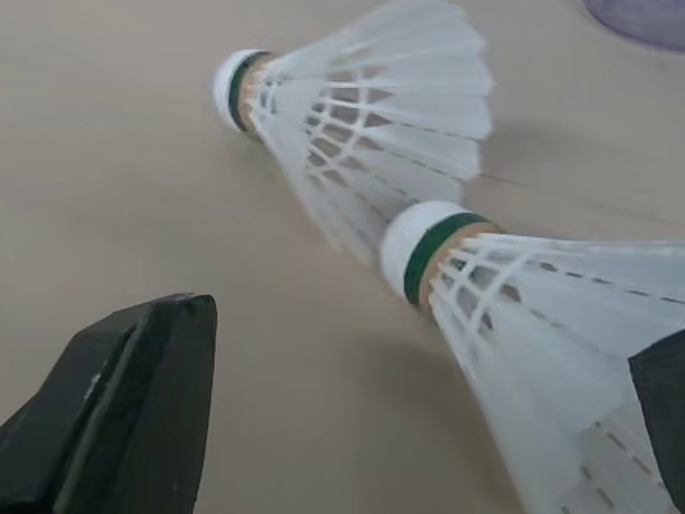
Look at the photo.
Input: Is pixel (x=340, y=40) more in the foreground than pixel (x=199, y=448)? (Y/N)
Output: N
Input: i need the depth for pixel (x=633, y=303)
(Unit: centimeters) Round it.
Output: ~9 cm
Input: Seen from the camera, which is farther off, pixel (x=298, y=101) or pixel (x=84, y=360)?
Output: pixel (x=298, y=101)
Input: In this image, which is closer: pixel (x=448, y=17) or pixel (x=468, y=361)?
Output: pixel (x=468, y=361)
